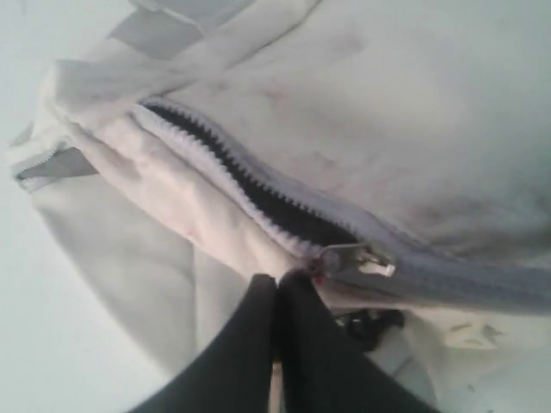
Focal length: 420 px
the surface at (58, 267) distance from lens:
31.4 centimeters.
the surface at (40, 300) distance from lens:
30.9 centimeters.
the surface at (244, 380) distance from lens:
6.8 centimeters.
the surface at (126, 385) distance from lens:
28.6 centimeters.
